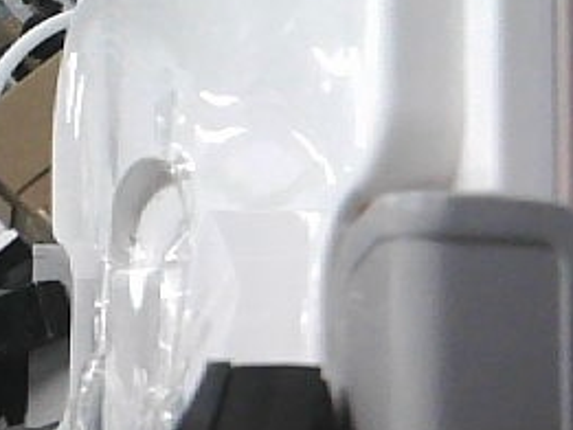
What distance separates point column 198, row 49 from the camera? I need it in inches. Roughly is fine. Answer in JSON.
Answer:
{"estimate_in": 8}
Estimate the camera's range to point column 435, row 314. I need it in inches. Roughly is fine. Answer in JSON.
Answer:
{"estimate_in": 4}
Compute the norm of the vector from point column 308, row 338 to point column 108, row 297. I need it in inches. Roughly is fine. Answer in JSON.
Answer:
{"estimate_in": 5}
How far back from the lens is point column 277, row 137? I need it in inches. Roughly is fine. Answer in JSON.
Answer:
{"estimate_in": 6}
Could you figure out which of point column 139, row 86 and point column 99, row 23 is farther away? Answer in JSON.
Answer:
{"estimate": "point column 99, row 23"}
